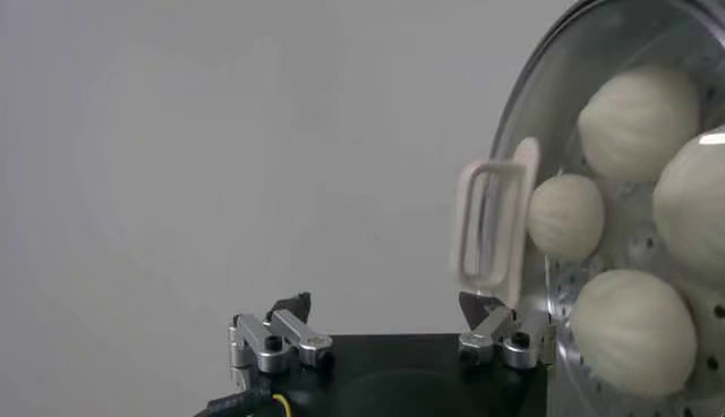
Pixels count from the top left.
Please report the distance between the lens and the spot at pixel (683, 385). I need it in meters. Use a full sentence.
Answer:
Along the camera's viewing axis, the spot at pixel (683, 385) is 0.218 m out.
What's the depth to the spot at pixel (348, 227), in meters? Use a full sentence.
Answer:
The spot at pixel (348, 227) appears at a camera distance of 0.564 m.
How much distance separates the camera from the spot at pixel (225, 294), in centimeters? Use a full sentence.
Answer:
The camera sees the spot at pixel (225, 294) at a depth of 57.9 cm.
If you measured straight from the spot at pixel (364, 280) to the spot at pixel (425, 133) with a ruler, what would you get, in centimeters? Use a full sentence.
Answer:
The spot at pixel (364, 280) and the spot at pixel (425, 133) sit about 24.0 cm from each other.
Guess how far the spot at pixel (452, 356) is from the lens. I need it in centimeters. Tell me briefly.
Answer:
The depth of the spot at pixel (452, 356) is 15.9 cm.
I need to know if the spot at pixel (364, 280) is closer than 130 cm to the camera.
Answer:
yep
